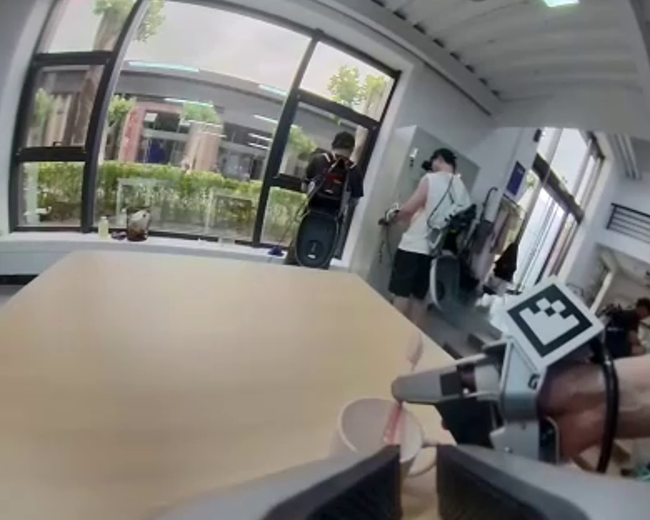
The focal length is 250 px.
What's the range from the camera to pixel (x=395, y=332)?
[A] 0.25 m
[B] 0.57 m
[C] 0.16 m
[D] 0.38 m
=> B
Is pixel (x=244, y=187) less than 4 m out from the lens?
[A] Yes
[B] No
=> A
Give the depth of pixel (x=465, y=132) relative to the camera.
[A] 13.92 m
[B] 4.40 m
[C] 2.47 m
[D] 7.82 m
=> C
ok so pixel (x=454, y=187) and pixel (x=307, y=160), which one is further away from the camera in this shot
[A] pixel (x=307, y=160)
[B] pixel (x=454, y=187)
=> A
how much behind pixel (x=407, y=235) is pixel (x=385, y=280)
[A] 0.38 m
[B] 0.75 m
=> A
